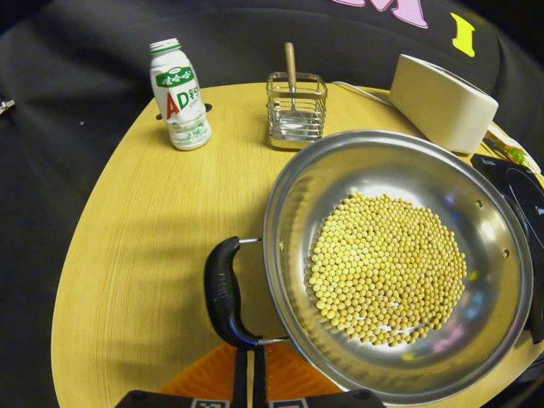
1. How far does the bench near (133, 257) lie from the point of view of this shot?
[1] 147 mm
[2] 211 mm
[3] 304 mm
[2] 211 mm
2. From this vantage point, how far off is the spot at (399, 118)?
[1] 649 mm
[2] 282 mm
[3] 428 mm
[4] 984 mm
[3] 428 mm
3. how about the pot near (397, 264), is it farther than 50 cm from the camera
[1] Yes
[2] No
[2] No
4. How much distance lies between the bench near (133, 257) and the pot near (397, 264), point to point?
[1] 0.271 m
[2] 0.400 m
[1] 0.271 m
